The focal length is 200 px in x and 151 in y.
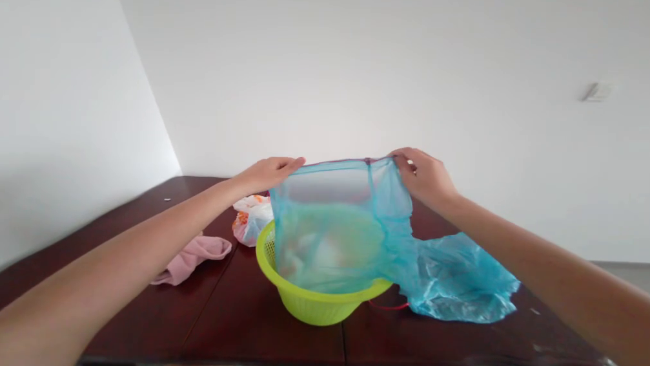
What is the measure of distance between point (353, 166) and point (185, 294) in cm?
57.8

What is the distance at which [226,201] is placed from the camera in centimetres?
33.4

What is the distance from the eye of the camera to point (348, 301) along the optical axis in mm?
289

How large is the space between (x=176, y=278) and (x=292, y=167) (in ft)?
1.414

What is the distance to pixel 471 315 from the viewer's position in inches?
18.93

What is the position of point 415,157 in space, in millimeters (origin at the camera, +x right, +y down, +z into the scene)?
(160, -60, 359)

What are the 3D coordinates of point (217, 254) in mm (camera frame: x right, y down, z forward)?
(-282, 248, 526)

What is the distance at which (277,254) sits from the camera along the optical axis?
412 millimetres

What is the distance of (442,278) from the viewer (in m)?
0.549

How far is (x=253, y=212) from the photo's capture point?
623 millimetres

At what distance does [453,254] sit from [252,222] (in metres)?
0.592

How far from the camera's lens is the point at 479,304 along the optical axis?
50.7 cm

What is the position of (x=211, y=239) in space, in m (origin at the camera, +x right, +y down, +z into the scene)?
(-0.321, 0.211, 0.561)

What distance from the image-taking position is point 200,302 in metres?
0.498

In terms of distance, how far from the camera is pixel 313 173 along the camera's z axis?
0.418 meters
